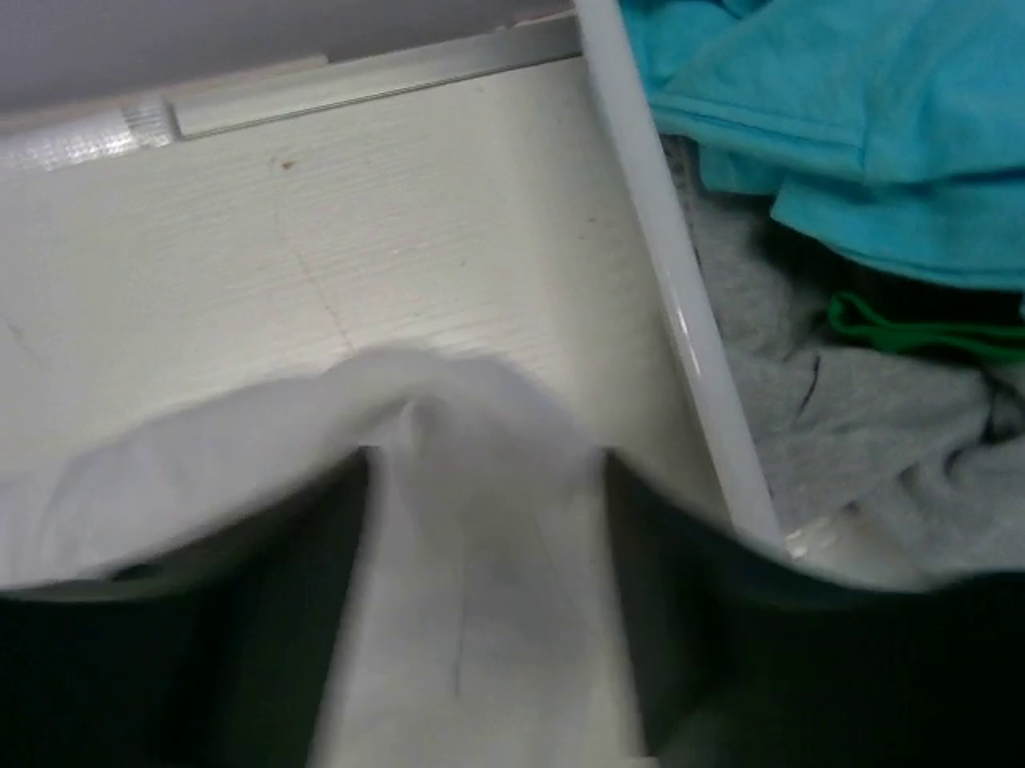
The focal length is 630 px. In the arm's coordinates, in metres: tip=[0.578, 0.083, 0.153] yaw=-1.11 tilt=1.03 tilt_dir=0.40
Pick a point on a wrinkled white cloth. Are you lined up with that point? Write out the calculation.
Wrinkled white cloth: pixel (478, 660)
Where the gripper would land if lowered vertically: (469, 471)
Offset right in the image ≈ 0.004 m
Offset up in the image ≈ -0.081 m
Image right, in the arm's axes = (cos(yaw), sin(yaw)) = (cos(-1.11), sin(-1.11)) = (0.445, -0.896)
Image up, in the arm's axes = (-sin(yaw), cos(yaw)) = (0.896, 0.445)
Move = offset right × image right + offset up × image up = 0.004 × (0.445, -0.896) + (-0.081) × (0.896, 0.445) = (-0.071, -0.040) m
New position = tip + move = (0.578, 0.083) + (-0.071, -0.040) = (0.507, 0.043) m
Distance to move = √((-0.071)² + (-0.040)²) = 0.081 m
Lined up (within 0.02 m)? 0.081 ≥ 0.02, so no
